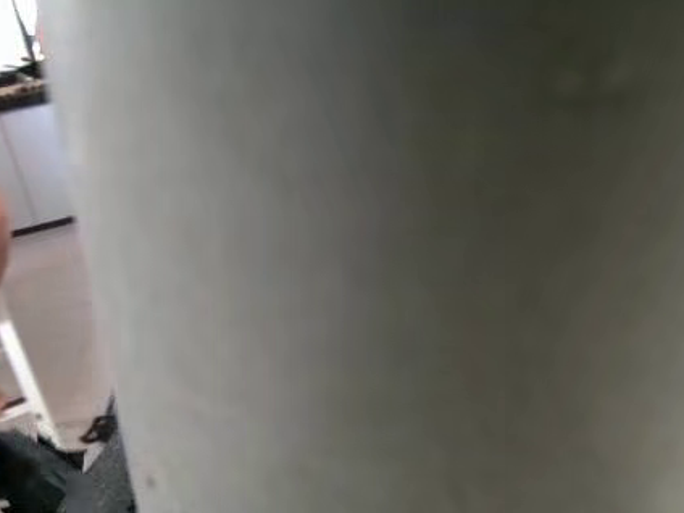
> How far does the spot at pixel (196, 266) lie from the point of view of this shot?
47 millimetres.
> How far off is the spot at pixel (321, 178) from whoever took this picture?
42 millimetres.
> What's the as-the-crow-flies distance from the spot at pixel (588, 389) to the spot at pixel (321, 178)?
24 millimetres.
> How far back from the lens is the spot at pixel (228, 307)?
47 millimetres.
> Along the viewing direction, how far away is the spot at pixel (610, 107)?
40 millimetres.
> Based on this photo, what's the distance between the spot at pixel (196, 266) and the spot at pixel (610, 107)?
28 millimetres.
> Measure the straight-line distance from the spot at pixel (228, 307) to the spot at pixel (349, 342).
9 millimetres.
